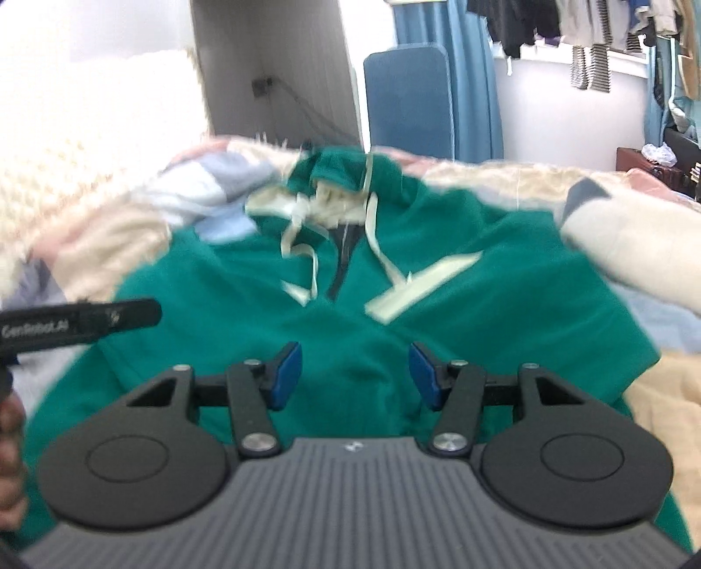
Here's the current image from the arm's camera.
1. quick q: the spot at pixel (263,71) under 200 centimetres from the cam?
yes
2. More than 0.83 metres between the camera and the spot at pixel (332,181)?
no
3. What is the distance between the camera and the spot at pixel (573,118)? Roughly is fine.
roughly 160 centimetres
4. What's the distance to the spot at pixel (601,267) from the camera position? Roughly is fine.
roughly 28 centimetres
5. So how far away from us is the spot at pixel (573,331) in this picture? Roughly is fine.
roughly 19 centimetres
